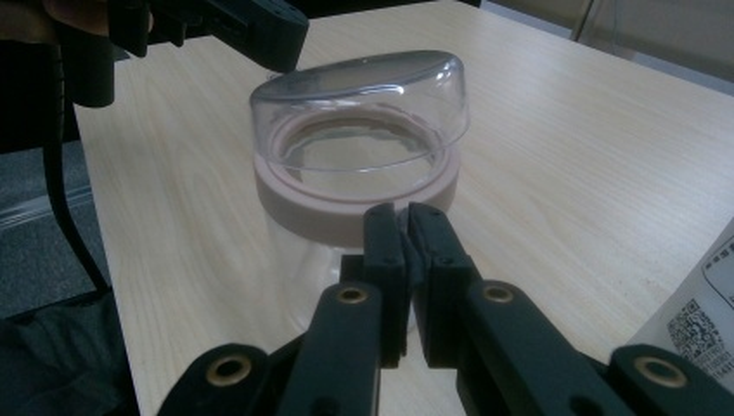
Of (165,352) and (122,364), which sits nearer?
(165,352)

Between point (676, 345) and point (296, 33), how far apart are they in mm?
175

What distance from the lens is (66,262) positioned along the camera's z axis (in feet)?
3.22

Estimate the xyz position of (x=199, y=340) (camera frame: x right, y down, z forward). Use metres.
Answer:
(-0.081, 0.064, 0.182)

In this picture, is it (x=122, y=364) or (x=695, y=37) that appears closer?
(x=122, y=364)

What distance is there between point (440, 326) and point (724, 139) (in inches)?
16.21

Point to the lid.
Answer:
[364, 108]

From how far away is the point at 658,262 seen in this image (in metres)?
0.23

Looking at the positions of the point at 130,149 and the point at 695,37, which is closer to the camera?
the point at 130,149

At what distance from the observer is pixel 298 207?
0.389 feet

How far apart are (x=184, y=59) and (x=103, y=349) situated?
0.30 metres

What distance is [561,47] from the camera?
19.39 inches

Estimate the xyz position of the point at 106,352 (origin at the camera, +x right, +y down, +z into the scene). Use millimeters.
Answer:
(-188, 104, 271)

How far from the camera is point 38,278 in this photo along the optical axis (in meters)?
0.94

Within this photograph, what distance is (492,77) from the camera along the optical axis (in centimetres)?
41.5

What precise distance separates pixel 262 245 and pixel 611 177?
265 millimetres

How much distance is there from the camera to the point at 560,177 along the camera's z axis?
28.7 cm

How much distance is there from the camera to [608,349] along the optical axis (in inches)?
7.30
